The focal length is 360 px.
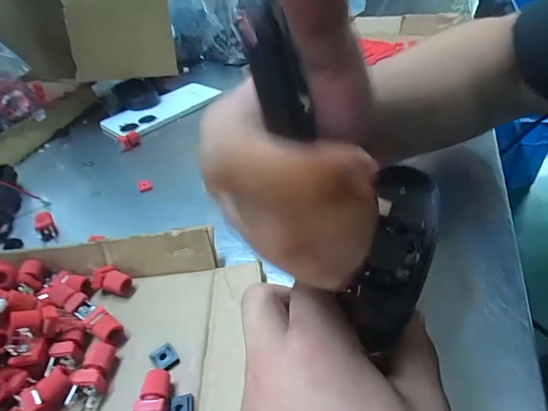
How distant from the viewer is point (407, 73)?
0.900 feet

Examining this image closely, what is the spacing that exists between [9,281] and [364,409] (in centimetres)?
23.0

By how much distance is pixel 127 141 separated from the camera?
17.03 inches

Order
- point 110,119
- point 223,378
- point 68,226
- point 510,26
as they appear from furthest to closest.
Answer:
point 110,119 > point 68,226 > point 510,26 > point 223,378

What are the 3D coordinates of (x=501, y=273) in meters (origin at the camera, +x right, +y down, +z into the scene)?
(0.148, 0.044, 0.232)

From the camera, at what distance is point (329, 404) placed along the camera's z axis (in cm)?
12.2

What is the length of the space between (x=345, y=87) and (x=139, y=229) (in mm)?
402

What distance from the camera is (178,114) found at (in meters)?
0.484

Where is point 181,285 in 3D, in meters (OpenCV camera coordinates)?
(-0.066, 0.057, 0.254)

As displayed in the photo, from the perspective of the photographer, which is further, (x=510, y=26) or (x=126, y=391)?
(x=510, y=26)

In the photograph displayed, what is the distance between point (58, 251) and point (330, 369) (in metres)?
0.220

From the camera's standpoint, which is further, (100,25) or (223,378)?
(100,25)

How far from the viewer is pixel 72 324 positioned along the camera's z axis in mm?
221

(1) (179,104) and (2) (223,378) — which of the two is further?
(1) (179,104)

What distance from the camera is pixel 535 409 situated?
0.180 m

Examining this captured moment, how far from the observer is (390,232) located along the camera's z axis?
0.699ft

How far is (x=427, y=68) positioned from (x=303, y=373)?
9.65 inches

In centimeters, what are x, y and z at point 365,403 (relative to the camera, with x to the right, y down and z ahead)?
(3.1, 6.7, 12.0)

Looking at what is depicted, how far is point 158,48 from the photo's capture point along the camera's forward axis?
1.909 ft

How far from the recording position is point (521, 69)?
0.275 metres

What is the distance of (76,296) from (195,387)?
104 millimetres

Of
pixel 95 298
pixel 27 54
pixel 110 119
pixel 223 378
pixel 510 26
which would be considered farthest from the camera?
pixel 27 54

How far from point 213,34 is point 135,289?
539 millimetres
